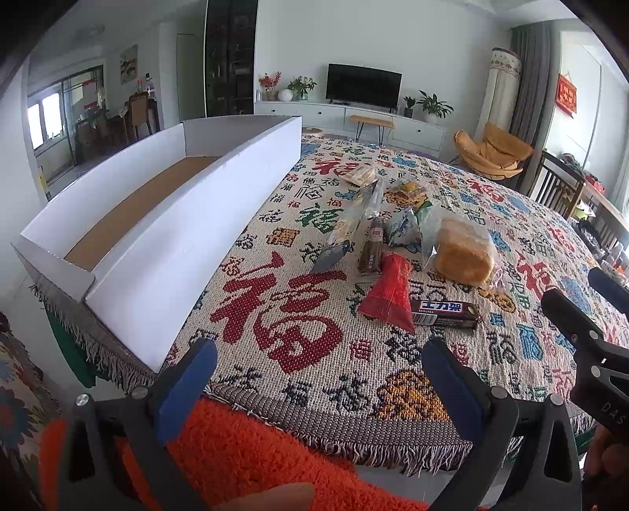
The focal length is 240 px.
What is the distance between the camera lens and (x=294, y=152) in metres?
0.434

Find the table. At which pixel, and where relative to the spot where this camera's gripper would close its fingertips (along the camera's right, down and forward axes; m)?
[274, 412], offset (-0.029, 0.062, 0.012)

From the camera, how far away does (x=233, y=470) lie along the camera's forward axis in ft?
0.280

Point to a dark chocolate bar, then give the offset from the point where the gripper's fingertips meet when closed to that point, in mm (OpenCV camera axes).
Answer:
(444, 312), offset (115, 3, 66)

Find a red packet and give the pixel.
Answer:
[388,291]

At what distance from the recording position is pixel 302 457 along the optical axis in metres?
0.111

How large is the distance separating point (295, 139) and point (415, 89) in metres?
2.729

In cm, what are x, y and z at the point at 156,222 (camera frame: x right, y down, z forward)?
(-10.9, -3.2, 13.4)

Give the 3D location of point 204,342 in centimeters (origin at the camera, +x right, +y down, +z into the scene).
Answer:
(-5.1, 3.2, 9.7)

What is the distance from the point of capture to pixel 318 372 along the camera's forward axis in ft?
0.568

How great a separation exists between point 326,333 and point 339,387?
49 millimetres

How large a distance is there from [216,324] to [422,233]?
0.234 m

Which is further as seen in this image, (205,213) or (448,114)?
(448,114)

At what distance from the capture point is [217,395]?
14.8 cm

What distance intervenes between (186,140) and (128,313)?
1.728 ft

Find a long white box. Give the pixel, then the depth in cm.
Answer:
(165,244), 14.9 cm

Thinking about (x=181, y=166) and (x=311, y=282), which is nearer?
(x=311, y=282)

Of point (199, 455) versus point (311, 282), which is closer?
point (199, 455)

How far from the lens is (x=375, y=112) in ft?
7.442

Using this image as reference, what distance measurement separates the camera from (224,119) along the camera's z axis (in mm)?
426

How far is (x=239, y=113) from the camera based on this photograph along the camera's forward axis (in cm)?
260.9
